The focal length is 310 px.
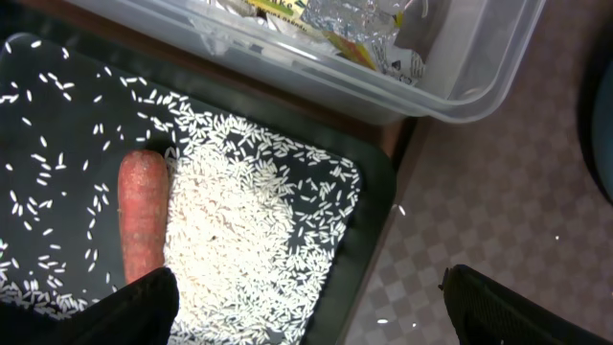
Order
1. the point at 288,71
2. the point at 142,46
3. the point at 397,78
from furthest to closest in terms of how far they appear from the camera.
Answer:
1. the point at 142,46
2. the point at 288,71
3. the point at 397,78

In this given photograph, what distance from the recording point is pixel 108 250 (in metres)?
0.20

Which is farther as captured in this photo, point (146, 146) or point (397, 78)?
point (146, 146)

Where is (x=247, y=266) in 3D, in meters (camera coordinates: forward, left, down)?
(0.204, 0.040, 0.061)

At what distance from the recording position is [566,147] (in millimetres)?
220

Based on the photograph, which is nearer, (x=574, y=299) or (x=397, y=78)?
(x=397, y=78)

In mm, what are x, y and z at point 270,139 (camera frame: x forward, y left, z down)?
(207, 25, -22)

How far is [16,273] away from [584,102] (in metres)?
0.40

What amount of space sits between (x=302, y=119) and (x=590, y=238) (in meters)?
0.22

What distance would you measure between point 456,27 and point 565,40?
0.10 meters

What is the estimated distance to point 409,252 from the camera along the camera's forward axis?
0.21 meters

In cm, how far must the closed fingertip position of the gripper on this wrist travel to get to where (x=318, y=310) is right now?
12.8

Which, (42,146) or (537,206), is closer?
(42,146)

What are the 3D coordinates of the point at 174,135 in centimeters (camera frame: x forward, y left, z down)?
(20.2, 8.7, -2.5)

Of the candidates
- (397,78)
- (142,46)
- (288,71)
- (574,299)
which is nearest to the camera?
(397,78)

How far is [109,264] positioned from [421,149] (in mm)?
221

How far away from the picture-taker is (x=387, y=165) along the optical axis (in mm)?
210

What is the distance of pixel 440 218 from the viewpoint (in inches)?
8.43

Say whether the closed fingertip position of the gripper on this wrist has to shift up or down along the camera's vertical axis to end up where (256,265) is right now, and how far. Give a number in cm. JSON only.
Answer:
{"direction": "down", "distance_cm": 2.7}

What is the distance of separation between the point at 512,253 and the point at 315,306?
0.14 m

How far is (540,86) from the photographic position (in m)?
0.22

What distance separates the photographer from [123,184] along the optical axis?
17.7cm

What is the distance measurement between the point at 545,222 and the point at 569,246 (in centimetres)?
2.5

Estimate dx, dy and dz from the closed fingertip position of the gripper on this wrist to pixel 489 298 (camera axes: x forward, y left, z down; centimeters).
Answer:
(-2.5, -4.2, -0.5)

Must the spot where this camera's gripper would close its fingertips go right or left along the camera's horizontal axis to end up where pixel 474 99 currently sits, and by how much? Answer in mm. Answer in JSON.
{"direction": "right", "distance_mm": 66}

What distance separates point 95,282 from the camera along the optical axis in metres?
0.20

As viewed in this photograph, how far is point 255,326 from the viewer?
0.21 meters
